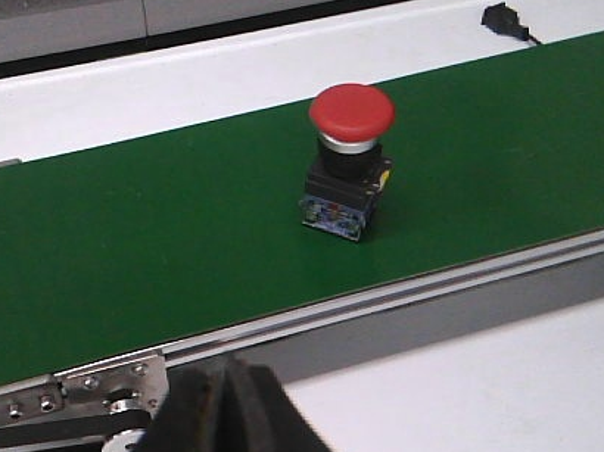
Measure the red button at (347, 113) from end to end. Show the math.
Actual size ≈ 3.7 cm
Edge pixels: (310, 113), (394, 113)
Apparent size = 394 − 310 = 84 px
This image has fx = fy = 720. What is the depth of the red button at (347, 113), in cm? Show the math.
Distance = focal length × actual size / apparent size = 720 × 3.7 / 84 = 31.7 cm
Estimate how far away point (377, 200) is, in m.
0.368
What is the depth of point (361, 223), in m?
0.361
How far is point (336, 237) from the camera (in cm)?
38.0
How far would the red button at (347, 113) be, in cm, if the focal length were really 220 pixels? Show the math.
Distance = focal length × actual size / apparent size = 220 × 3.7 / 84 = 9.7 cm
